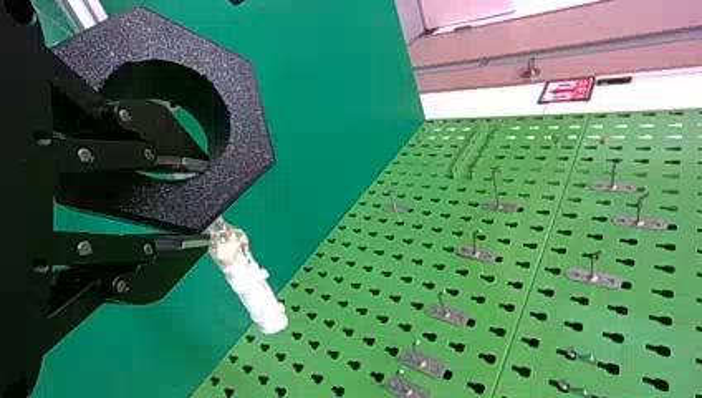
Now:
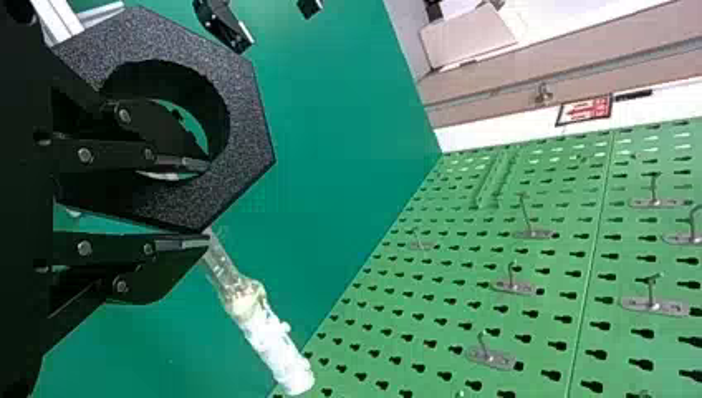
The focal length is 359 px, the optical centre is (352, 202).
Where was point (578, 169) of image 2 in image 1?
[550, 149]
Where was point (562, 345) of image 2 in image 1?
[510, 307]
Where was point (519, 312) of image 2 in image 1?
[478, 276]
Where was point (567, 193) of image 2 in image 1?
[536, 171]
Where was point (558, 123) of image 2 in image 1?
[541, 101]
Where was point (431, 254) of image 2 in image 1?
[404, 217]
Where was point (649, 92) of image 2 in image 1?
[629, 79]
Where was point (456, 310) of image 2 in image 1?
[421, 270]
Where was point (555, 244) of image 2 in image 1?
[518, 218]
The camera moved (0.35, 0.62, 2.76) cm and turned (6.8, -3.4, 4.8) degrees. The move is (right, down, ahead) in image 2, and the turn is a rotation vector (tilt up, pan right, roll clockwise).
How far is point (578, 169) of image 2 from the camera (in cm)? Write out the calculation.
Same point in image 1: (550, 149)
Lens distortion: small
Without the rotation = (550, 149) rotated by (-6.8, 3.4, -4.8) degrees = (572, 173)
Parallax in x = 572 - 578 = -6 px, too small to triangulate
Estimated depth ≈ 85.3 cm
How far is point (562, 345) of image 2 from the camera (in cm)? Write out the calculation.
Same point in image 1: (510, 307)
Lens distortion: small
Without the rotation = (510, 307) rotated by (-6.8, 3.4, -4.8) degrees = (554, 343)
Parallax in x = 554 - 562 = -8 px, too small to triangulate
Estimated depth ≈ 54.8 cm
